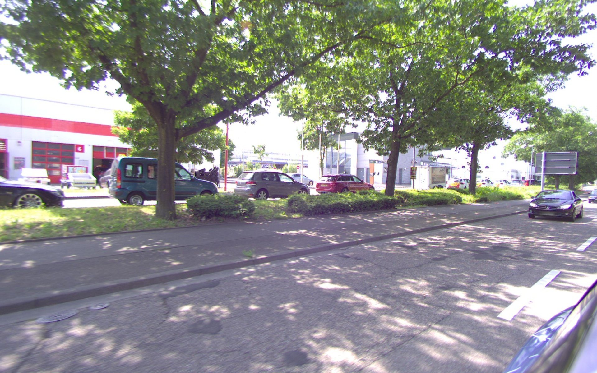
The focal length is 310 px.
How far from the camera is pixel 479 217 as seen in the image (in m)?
13.2

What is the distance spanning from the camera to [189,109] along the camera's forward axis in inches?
337

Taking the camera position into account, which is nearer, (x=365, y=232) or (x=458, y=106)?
(x=365, y=232)

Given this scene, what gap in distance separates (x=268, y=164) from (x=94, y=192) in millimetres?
55188

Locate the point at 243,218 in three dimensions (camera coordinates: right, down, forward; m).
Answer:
(-1.49, 1.00, 9.07)

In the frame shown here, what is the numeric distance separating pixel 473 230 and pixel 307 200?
5.56 meters

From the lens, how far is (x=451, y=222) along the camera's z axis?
437 inches

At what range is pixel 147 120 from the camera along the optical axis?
9198mm

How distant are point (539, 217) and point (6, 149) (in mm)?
37057

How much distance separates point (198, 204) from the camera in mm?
8582

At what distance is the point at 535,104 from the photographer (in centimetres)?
2179

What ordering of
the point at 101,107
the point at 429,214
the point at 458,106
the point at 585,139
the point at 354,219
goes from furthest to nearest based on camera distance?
the point at 585,139
the point at 101,107
the point at 458,106
the point at 429,214
the point at 354,219

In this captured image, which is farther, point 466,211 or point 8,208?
point 466,211

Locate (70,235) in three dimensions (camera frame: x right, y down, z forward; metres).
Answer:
(-4.61, 1.03, 6.35)

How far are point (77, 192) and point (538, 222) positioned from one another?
22.4 metres

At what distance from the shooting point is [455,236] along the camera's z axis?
895 centimetres

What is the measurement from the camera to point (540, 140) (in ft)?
141

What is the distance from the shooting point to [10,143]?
25450mm

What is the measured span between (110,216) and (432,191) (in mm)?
19331

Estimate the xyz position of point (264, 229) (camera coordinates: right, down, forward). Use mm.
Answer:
(-777, 1165, 8059)

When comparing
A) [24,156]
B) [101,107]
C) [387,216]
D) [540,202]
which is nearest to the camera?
[387,216]

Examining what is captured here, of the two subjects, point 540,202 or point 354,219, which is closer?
point 354,219

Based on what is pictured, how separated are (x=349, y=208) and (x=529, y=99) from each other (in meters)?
19.3
